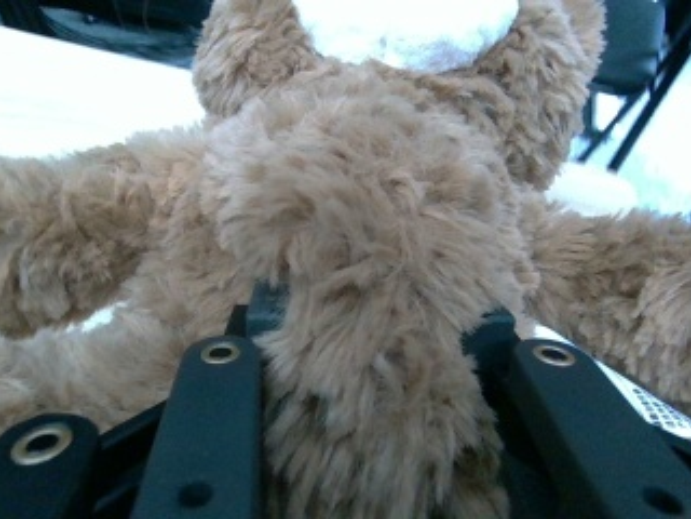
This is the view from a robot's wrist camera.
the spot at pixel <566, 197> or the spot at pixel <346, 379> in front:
spot at pixel <346, 379>
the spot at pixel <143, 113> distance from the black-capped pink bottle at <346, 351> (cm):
Not in this picture.
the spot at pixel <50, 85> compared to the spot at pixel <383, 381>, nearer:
spot at pixel <383, 381>
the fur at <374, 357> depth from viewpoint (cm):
7
